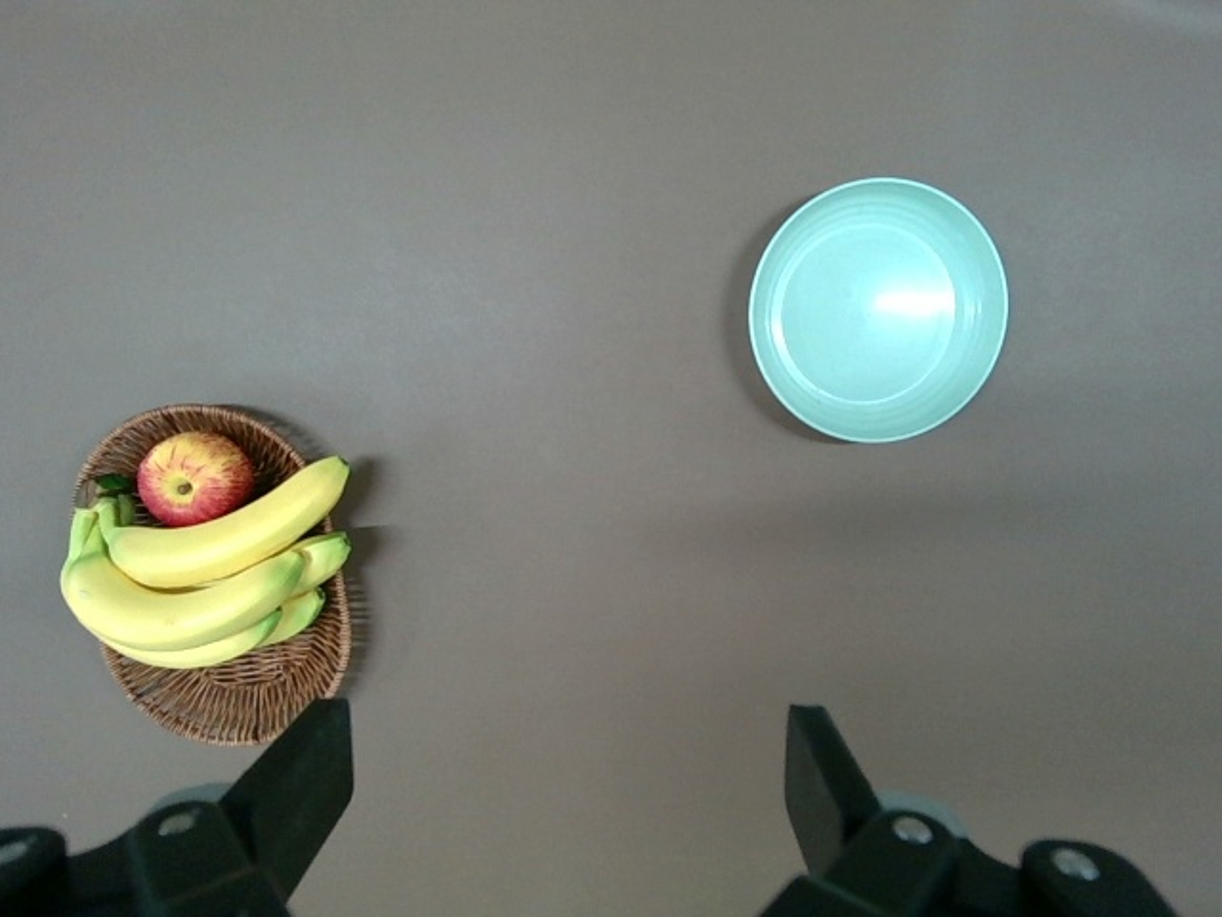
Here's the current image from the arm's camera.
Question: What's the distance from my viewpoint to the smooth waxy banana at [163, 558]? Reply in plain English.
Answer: Roughly 0.516 m from the viewpoint.

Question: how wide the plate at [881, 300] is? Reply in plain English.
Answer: Close to 0.197 m.

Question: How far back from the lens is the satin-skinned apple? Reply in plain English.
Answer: That's 0.529 m.

